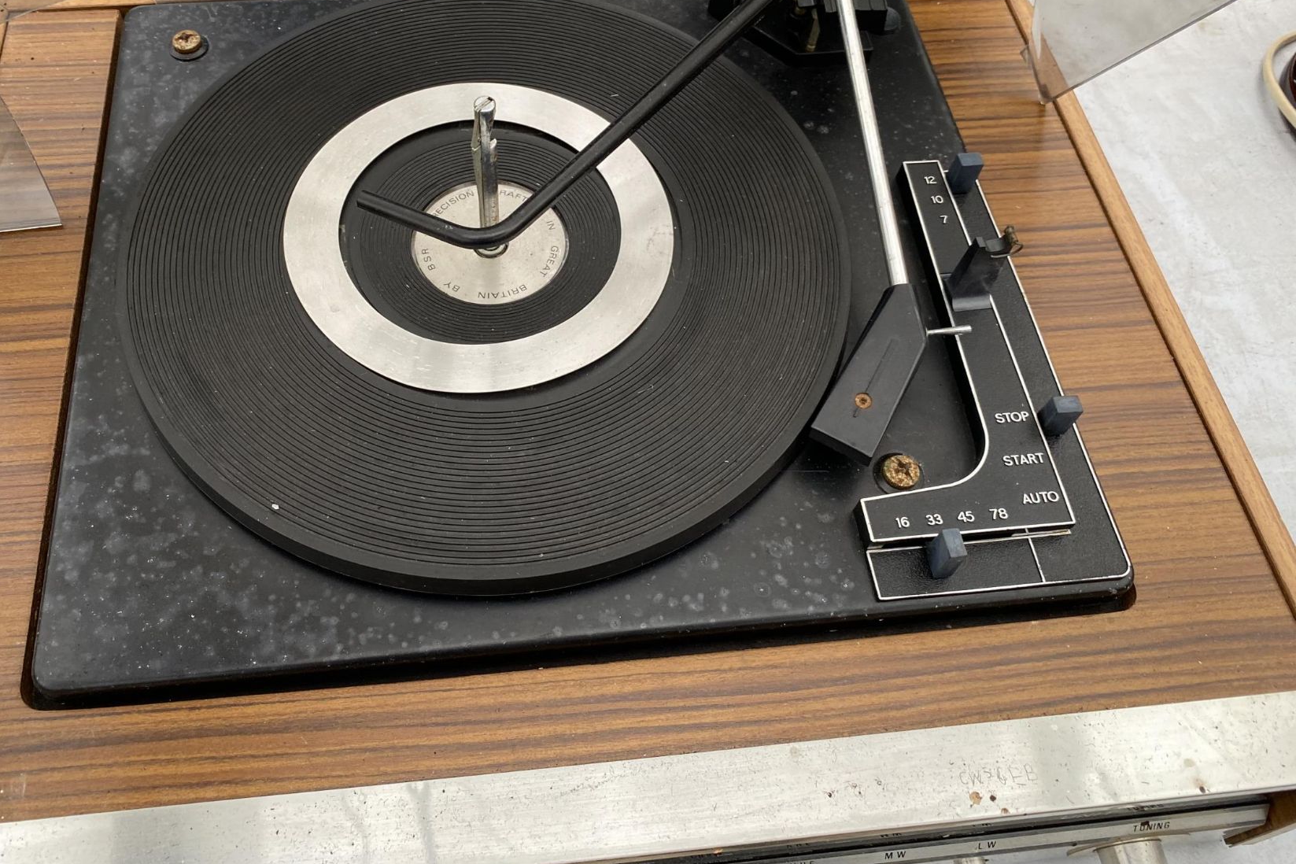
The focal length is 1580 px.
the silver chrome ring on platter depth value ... 52.9 centimetres
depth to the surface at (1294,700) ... 50.2 centimetres
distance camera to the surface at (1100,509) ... 52.6 centimetres
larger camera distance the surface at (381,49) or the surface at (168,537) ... the surface at (381,49)
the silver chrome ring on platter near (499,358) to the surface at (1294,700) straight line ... 27.7 centimetres
